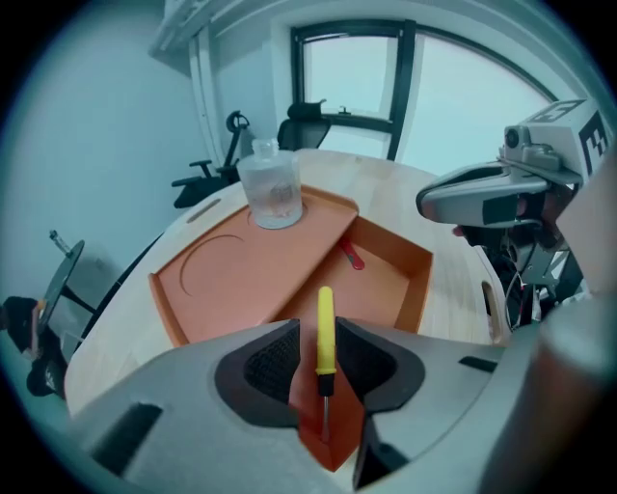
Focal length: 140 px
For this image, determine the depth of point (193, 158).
48.7 in

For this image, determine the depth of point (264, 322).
3.9 in

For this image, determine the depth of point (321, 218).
7.1 in

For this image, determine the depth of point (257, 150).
4.8 in

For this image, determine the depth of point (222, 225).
6.8 in

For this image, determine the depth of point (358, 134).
40.5 in

